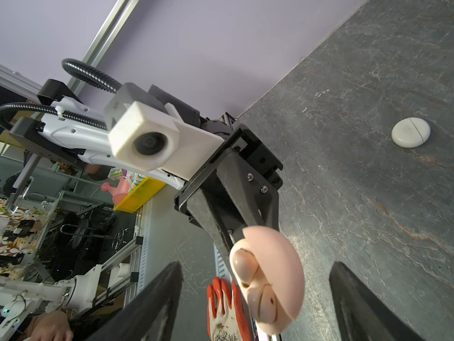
Prompt: If this photo were mirrored horizontally, on which side of the gripper would the orange glove appear, left or right? Return JSON.
Response: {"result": "right"}

Prompt: Judging by the camera image, is 'the gripper is not to the right of the orange glove' true or false? Return JSON.
Response: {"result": "false"}

